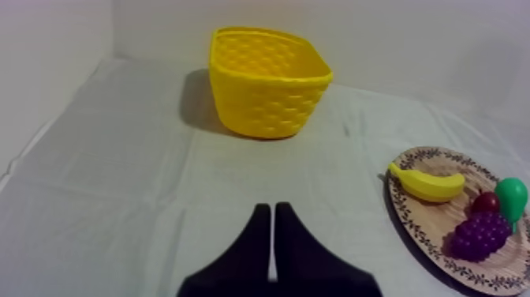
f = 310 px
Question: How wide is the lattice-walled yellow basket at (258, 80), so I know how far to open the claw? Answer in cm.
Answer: 17.1cm

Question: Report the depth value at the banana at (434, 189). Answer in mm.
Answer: 397mm

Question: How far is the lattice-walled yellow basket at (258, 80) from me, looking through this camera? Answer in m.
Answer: 0.402m

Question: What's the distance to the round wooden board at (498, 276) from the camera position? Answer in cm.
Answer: 30.4cm

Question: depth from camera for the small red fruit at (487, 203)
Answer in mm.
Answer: 375mm

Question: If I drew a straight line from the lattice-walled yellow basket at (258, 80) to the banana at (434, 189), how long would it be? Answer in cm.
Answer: 30.0cm

